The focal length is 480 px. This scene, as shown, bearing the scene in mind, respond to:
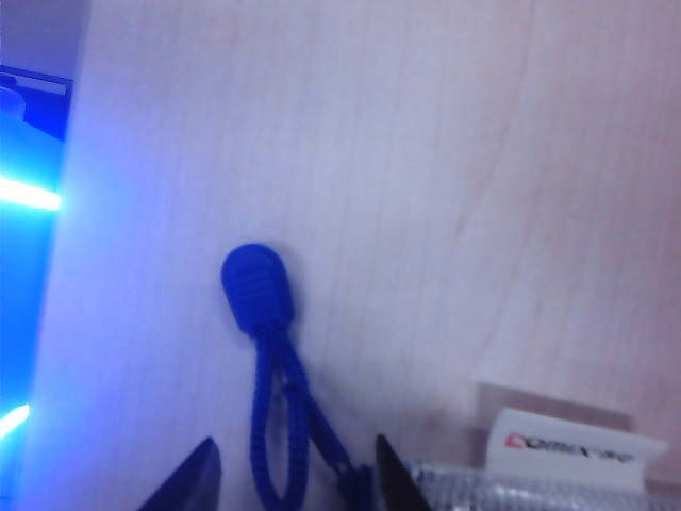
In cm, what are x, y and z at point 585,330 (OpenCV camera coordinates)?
(5.8, 1.9, 11.8)

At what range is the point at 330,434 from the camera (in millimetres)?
111

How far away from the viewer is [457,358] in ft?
0.388

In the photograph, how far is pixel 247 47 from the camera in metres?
0.117

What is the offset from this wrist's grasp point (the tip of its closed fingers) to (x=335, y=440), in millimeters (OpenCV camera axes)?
(6, 6, 16)

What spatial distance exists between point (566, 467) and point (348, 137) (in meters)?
0.096

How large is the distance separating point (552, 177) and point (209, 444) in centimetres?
9.7

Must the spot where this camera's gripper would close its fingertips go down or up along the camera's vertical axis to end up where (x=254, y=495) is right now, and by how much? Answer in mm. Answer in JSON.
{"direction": "down", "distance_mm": 21}

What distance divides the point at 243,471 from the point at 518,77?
116 mm

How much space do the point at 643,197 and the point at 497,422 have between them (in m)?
0.065

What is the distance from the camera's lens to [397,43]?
118mm

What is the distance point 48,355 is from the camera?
0.382 ft

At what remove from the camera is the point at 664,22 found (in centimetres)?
11.8

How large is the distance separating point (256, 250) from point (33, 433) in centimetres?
7.0

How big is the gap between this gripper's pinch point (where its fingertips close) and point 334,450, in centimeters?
1.8

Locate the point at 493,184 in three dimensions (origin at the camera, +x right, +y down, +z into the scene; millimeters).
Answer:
(36, -17, 118)

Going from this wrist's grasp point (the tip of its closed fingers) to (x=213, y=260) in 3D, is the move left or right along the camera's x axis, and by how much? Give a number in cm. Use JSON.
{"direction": "left", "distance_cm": 2.3}

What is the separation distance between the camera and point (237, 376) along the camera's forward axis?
4.62 inches

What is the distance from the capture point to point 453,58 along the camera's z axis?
0.386ft

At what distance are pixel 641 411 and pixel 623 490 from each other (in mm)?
20

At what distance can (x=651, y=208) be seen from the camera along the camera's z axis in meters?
0.119

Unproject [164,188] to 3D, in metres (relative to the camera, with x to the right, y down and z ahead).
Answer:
(-0.044, -0.016, 0.117)
